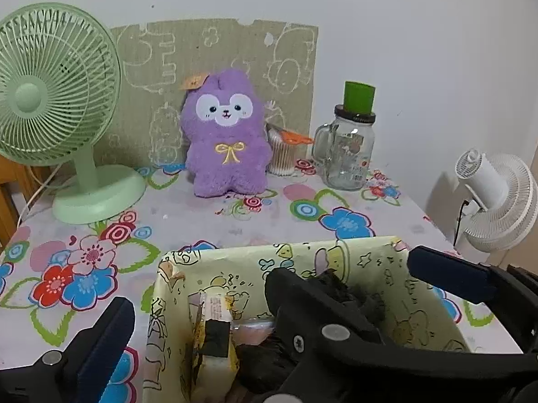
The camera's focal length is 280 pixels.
Teleop here, how wide is the purple plush toy so I can set the jaws (millimeters)? Answer in a sentence. Answer: Side to side, the width of the purple plush toy is about 122 mm.
Not the pixel distance, the real one: how far is the green desk fan at (46, 70) from the green lid at (359, 95) (millimeters)? Answer in a sentence. Answer: Measured in 3D, the distance from the green desk fan at (46, 70) to the green lid at (359, 95) is 432 mm.
depth of the green desk fan
[millimeters] Answer in a sentence. Answer: In camera coordinates, the green desk fan has a depth of 218 mm.
